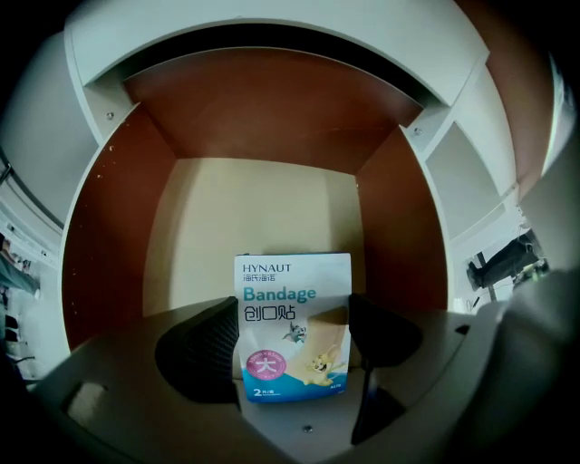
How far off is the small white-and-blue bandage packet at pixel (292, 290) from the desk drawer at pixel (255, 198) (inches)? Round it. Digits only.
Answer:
5
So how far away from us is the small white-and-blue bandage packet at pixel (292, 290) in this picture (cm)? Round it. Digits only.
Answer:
10
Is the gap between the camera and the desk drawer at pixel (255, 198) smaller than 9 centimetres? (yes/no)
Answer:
no
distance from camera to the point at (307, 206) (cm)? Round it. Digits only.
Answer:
17
